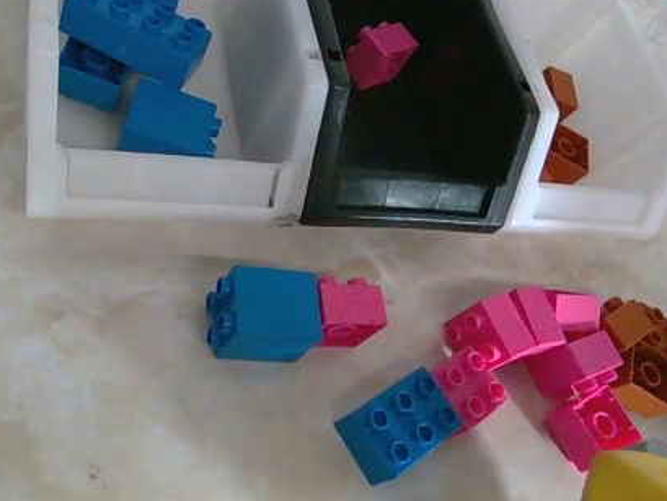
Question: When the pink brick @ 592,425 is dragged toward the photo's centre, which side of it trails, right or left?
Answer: right

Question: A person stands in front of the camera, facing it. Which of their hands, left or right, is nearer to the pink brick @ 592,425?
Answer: left

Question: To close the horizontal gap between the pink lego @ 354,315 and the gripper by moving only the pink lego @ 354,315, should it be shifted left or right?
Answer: left

